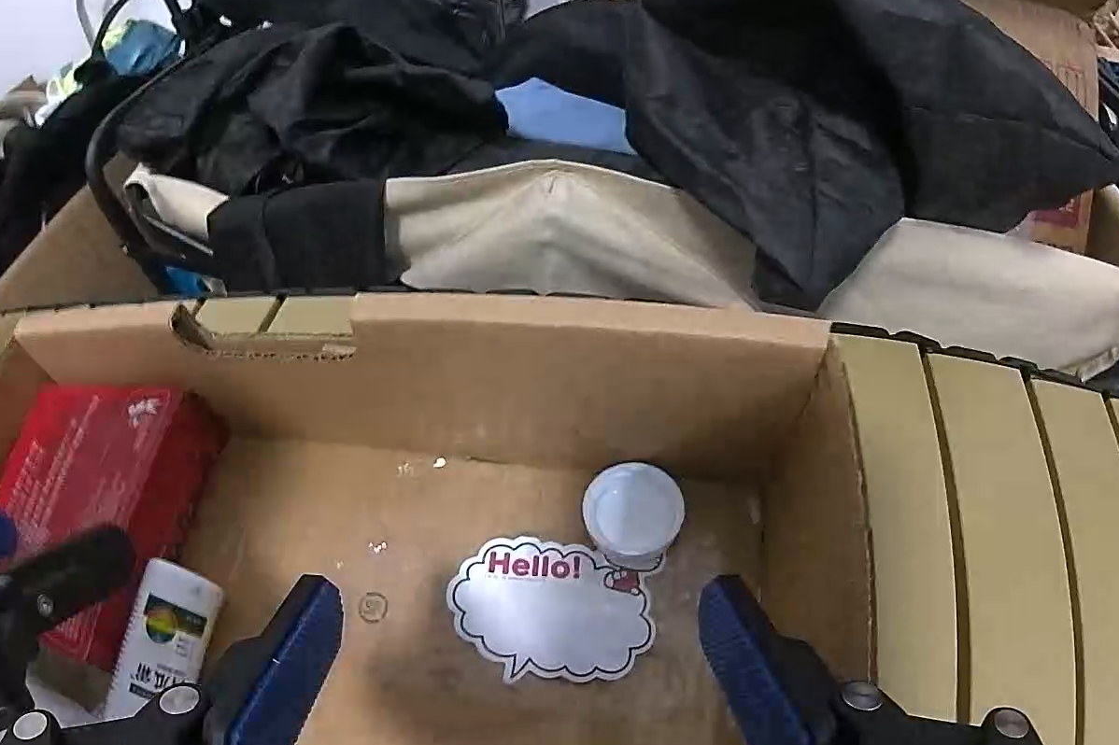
Does nudging the white bottle near column 166, row 636 on its right side, as the camera sees it, move it closer or farther, relative to the white lid?
=> farther
Would turning the camera right reduce the error in centring the red box near column 92, row 469?
=> no
Would shifting the white lid to the right, in the camera's view, reduce its clearance from the white bottle near column 166, row 636?
=> no
After a quarter turn clockwise of the image, which of the white lid or the white bottle near column 166, row 636 lies closer to the right edge?
=> the white lid
